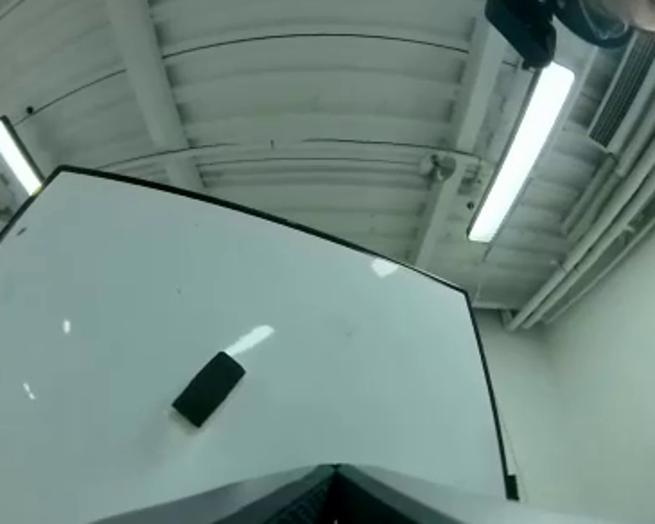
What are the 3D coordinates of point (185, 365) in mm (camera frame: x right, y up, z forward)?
(-212, -142, 354)

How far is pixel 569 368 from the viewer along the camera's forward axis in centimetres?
192.0

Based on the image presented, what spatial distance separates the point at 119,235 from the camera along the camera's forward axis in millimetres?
446

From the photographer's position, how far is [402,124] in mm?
1531

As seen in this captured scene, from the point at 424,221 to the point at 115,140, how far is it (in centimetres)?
214.1

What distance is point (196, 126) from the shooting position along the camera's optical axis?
1563mm

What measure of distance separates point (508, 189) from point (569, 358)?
1909mm

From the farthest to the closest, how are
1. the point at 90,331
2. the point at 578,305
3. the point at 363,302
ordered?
the point at 578,305, the point at 363,302, the point at 90,331

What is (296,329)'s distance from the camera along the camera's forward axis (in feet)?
1.548

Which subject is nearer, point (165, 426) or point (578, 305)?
point (165, 426)

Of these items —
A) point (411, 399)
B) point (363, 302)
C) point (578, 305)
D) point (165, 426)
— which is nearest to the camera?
point (165, 426)

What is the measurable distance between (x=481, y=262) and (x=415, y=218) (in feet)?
2.705

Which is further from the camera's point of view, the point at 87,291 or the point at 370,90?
the point at 370,90

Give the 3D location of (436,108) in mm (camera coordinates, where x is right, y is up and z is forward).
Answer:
(591, 888, 1444)

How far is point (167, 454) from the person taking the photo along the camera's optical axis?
0.860ft

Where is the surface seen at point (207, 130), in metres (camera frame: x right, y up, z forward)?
(-0.712, 0.823, 1.582)

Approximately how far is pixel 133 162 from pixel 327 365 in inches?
67.36

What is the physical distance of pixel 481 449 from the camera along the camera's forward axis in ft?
1.446

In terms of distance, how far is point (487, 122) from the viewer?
145.4cm

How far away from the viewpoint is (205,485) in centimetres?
25.3

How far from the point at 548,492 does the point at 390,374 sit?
7.812ft

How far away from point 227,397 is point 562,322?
123.63 inches
